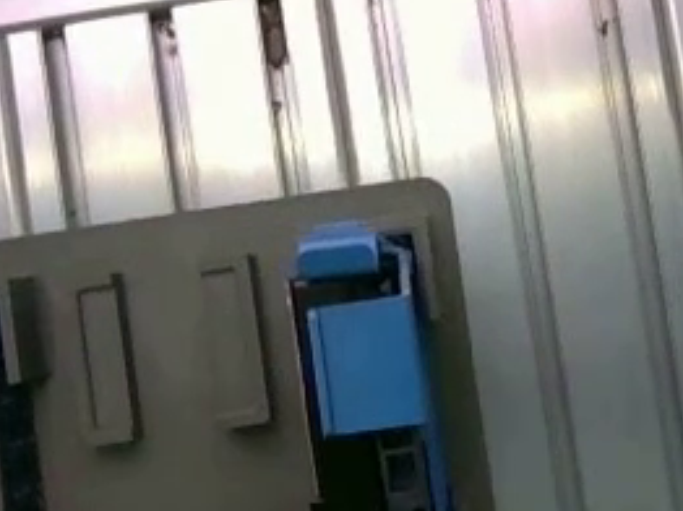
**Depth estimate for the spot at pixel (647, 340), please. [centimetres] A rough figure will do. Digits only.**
36

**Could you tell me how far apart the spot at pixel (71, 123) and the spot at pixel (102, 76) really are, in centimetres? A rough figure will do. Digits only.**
2

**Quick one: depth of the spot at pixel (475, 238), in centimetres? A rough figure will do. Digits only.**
37

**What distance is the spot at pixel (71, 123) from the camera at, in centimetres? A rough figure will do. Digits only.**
38

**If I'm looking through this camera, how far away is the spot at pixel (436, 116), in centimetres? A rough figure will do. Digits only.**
37

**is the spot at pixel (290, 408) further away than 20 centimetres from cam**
Yes

